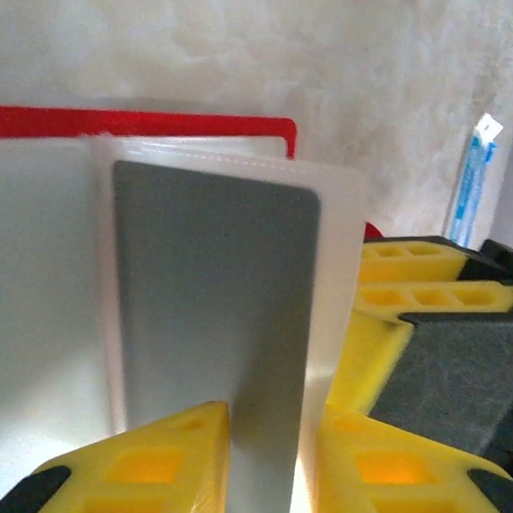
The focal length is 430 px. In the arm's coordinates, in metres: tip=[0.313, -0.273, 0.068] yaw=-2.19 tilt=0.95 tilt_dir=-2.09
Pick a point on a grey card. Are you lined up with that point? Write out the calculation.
Grey card: at (218, 330)
Going straight down, the gripper lands at: (123, 348)
Error right in the image ≈ -0.006 m (measured in the arm's xy plane; from this camera angle, the point appears right of the landing spot)
Error up in the image ≈ 0.024 m
Image right, in the arm's axes = (cos(yaw), sin(yaw)) = (cos(-2.19), sin(-2.19)) = (-0.580, -0.814)
Image up, in the arm's axes = (-sin(yaw), cos(yaw)) = (0.814, -0.580)
Move = error right × image right + error up × image up = -0.006 × (-0.580, -0.814) + 0.024 × (0.814, -0.580) = (0.023, -0.009) m
Target = tip + move = (0.313, -0.273) + (0.023, -0.009) = (0.336, -0.282) m
Distance to move = √(0.023² + (-0.009)²) = 0.025 m
Lined up (within 0.02 m)? 0.025 ≥ 0.02, so no
